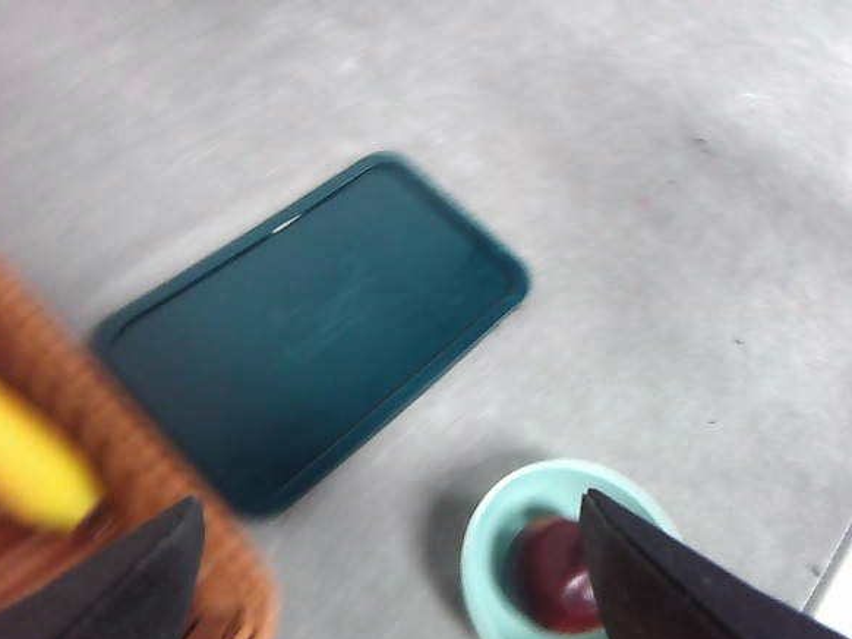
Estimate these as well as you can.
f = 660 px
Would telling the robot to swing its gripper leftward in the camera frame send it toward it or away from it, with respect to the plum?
Away from it
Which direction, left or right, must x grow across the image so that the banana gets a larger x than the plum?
Left
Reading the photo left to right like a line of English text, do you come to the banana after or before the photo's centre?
Before
